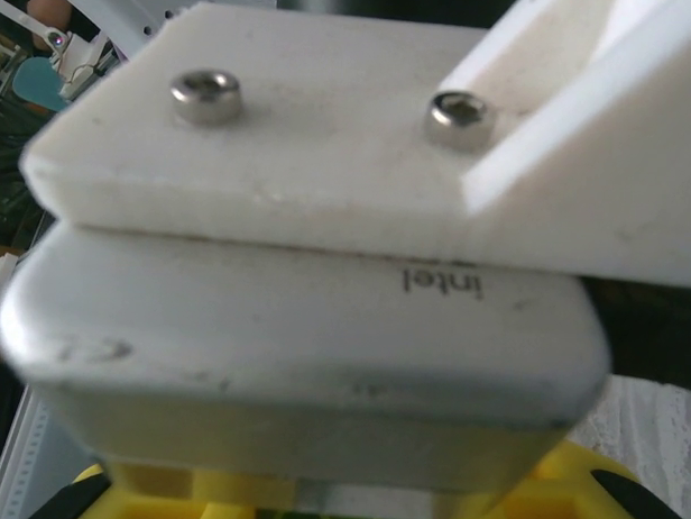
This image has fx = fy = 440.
**Question:** what is distance of the point at 33,433 to the camera
Tell me briefly.
**Answer:** The depth of the point at 33,433 is 23.3 in.

**Question:** Checking: how far is the point at 301,219 from my camera right now? Tell me briefly.
**Answer:** The depth of the point at 301,219 is 1.2 in.

**Question:** what is distance of the point at 174,128 to the camera
Use a full sentence.
**Answer:** In camera coordinates, the point at 174,128 has a depth of 1.3 in.

**Question:** Next, the distance between the point at 301,219 and the point at 33,433. Use a full sentence.
**Answer:** The straight-line distance between the point at 301,219 and the point at 33,433 is 29.2 in.

**Question:** So how far away from us is the point at 266,296 in this picture? Use a full sentence.
**Answer:** The z-distance from the camera to the point at 266,296 is 1.1 in.

**Question:** Report the depth value at the point at 366,102. Use a full sentence.
**Answer:** The z-distance from the camera to the point at 366,102 is 1.4 in.

**Question:** How far from the camera would you say the point at 466,263 is? Use a full sentence.
**Answer:** Along the camera's viewing axis, the point at 466,263 is 1.2 in out.

**Question:** Not the pixel distance, the real one: how far is the point at 80,347 from the point at 266,296? Use a full sentence.
**Answer:** A straight line from the point at 80,347 to the point at 266,296 would be 0.4 in long.

